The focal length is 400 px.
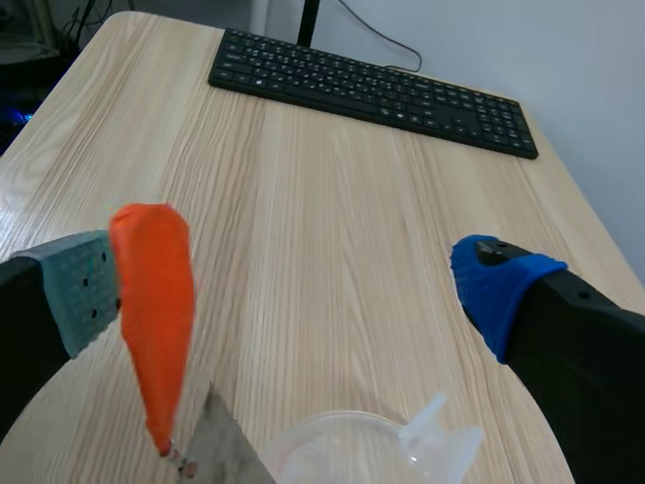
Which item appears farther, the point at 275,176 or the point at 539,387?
the point at 275,176

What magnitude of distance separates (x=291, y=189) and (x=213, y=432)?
0.214 m

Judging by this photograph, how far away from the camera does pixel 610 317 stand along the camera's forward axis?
65mm

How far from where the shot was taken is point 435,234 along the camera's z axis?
0.374m

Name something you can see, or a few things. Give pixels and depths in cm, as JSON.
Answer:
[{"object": "black keyboard", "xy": [373, 90], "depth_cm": 49.2}]

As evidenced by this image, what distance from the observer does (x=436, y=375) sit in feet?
0.921

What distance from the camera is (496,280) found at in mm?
94

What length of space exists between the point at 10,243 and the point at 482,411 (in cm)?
34.5

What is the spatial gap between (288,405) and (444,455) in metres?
0.104

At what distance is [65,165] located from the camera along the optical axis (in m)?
0.319

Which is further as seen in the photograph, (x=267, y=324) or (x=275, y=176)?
(x=275, y=176)

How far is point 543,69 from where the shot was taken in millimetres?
570

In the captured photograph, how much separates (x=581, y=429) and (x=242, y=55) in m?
0.491

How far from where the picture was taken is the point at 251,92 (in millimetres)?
442

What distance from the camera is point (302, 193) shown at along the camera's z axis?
1.199ft

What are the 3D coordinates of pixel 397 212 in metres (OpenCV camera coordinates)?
(0.066, -0.026, 0.381)

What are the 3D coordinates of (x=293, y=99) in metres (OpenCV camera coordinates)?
(-0.040, -0.160, 0.448)

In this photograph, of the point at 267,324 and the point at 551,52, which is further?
the point at 551,52
